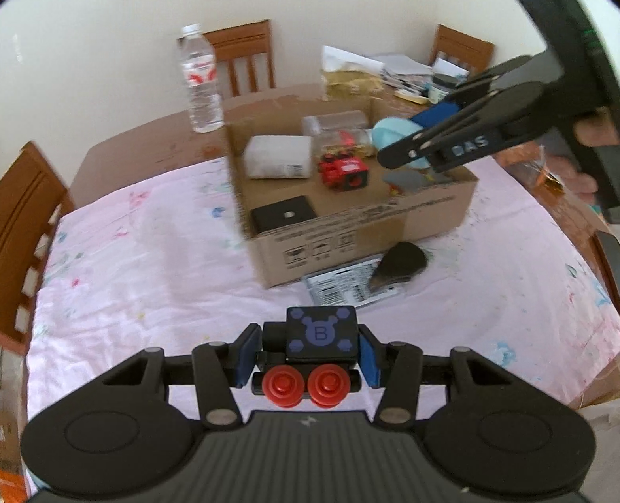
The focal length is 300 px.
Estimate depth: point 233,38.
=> Approximately 96 cm.
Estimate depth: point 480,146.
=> Approximately 13 cm.
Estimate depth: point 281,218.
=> Approximately 32 cm.
